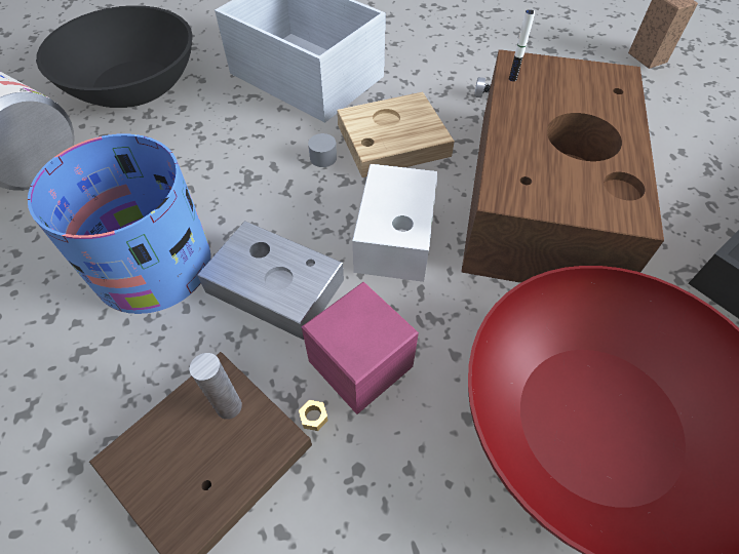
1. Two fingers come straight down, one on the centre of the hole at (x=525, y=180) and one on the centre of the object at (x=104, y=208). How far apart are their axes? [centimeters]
22
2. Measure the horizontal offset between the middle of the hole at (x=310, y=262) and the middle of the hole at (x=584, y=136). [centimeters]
17
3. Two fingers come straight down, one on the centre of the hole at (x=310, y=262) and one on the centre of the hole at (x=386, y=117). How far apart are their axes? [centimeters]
14
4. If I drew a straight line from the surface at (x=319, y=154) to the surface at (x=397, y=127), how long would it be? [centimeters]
6
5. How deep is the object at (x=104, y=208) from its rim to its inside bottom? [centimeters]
7
